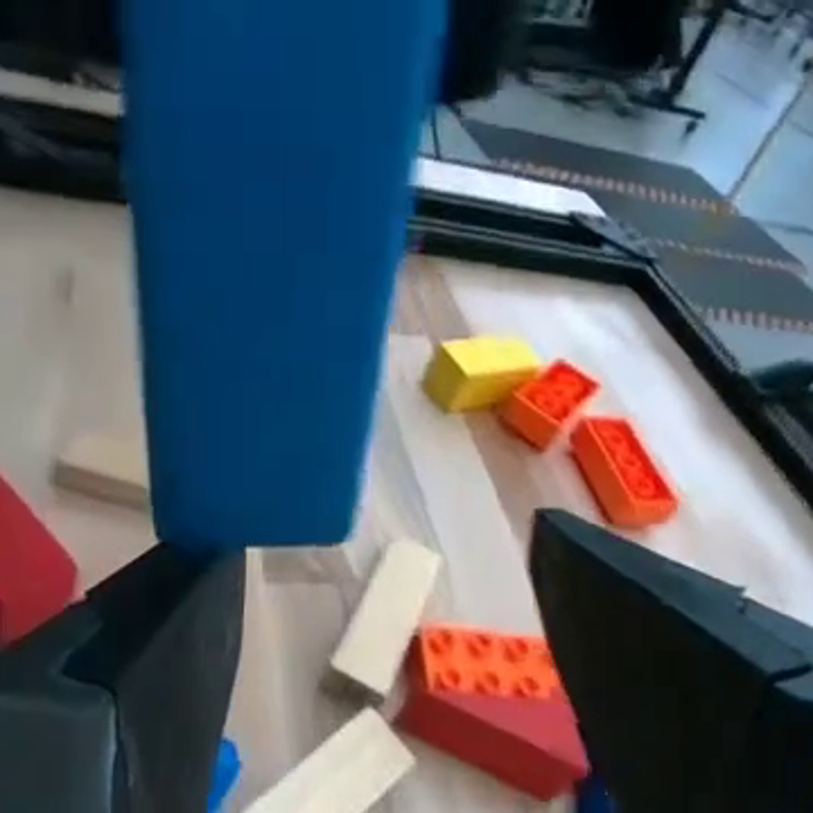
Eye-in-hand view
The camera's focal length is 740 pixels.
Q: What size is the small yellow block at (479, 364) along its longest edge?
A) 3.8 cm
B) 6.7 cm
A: B
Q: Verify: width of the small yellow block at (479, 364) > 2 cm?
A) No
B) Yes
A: B
